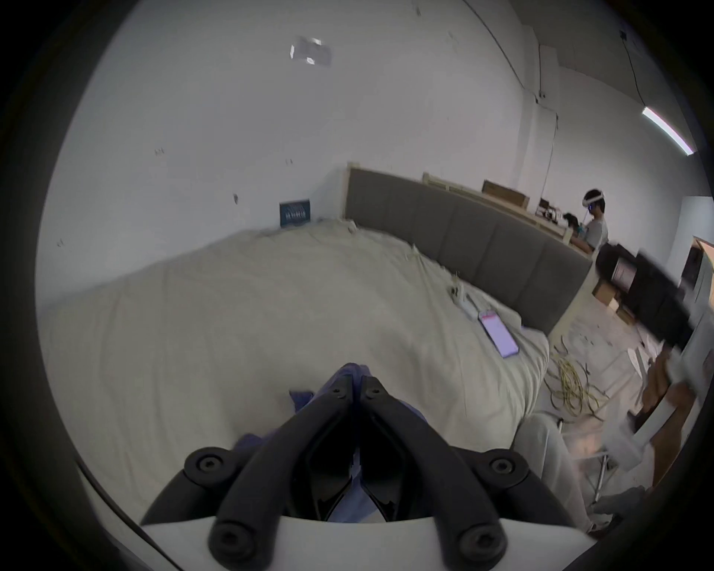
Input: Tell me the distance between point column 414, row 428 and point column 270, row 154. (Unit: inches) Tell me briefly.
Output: About 42.8 in.
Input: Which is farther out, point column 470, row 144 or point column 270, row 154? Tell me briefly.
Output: Farther: point column 470, row 144
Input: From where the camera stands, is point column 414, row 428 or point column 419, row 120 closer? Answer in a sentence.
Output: It's point column 414, row 428.
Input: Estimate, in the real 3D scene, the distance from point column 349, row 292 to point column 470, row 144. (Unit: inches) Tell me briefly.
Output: About 84.4 in, straight-line.
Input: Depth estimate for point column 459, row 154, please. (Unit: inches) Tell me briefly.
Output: 63.4 in.
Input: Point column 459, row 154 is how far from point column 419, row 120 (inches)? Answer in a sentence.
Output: I'd say 26.1 in.
